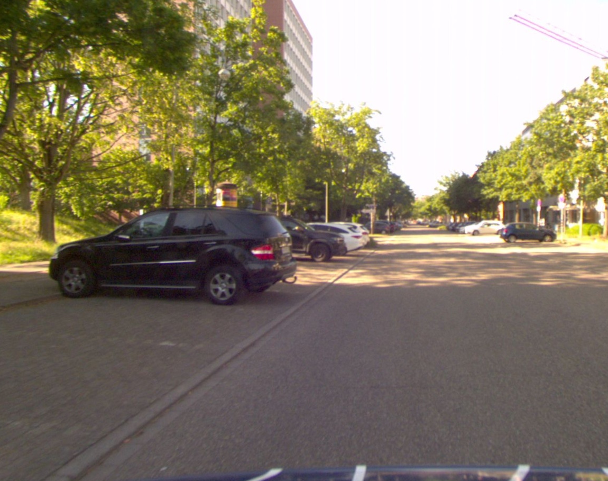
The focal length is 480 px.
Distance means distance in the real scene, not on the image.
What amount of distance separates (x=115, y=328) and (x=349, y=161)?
72.8ft

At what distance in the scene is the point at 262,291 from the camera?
866cm

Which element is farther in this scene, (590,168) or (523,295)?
(590,168)

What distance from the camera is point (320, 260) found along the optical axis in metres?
17.6

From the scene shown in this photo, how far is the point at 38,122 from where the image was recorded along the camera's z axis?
57.8ft

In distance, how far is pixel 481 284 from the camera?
11991mm

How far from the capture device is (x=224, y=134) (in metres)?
21.9

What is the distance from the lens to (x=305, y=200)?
187ft

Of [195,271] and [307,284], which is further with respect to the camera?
[307,284]

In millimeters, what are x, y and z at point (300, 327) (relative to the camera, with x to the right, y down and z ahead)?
(8, 1390, 7821)

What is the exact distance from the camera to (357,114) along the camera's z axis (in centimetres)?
2789

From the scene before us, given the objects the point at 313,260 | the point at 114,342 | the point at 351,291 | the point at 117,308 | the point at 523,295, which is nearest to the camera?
the point at 114,342

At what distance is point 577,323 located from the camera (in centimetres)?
729

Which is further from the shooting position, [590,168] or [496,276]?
[590,168]

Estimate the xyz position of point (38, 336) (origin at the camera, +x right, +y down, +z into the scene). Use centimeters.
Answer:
(-354, 130, 712)

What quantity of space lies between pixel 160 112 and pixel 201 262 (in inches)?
257

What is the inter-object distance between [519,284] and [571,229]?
1448 inches

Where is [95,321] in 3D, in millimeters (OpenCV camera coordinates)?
(-3188, 1257, 8094)

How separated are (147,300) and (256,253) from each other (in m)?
2.81

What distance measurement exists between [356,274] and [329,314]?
6201 mm

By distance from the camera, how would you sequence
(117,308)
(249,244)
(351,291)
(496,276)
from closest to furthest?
1. (249,244)
2. (117,308)
3. (351,291)
4. (496,276)

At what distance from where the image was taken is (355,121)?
27.9 meters

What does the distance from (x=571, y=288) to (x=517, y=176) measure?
3876cm
